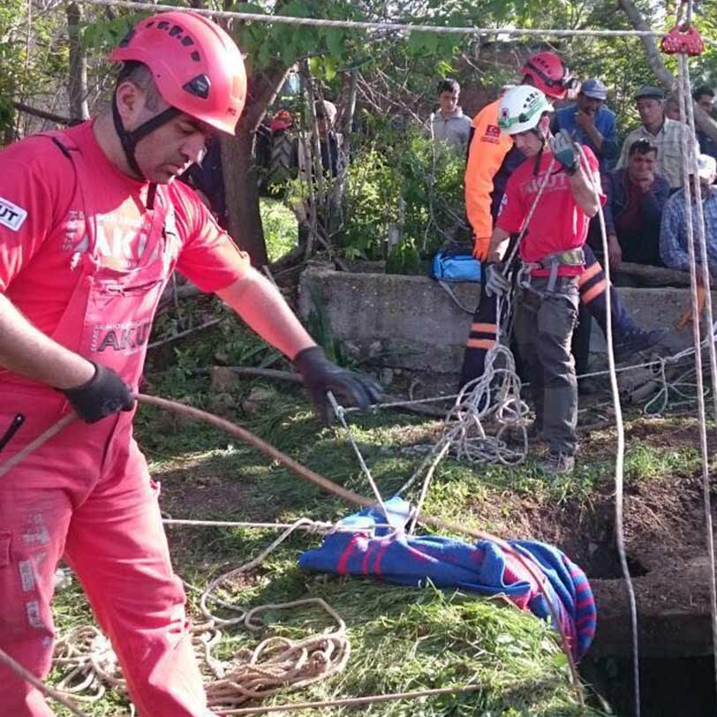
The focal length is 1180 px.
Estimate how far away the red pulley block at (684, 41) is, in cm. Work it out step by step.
Opposite edges: (661, 42), (704, 42)
Real span ≈ 15.1 cm
Span in pixels = 704 - 661 = 43 px
Depth = focal length * real span / span in pixels = 1180 * 15.1 / 43 = 414.4 cm
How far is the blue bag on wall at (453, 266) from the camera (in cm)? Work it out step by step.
Opposite edges: (432, 267), (480, 270)
Real span ≈ 34.0 cm
Span in pixels = sqrt((480 - 432)^2 + (270 - 267)^2) = 48 px
Depth = focal length * real span / span in pixels = 1180 * 34.0 / 48 = 835.8 cm
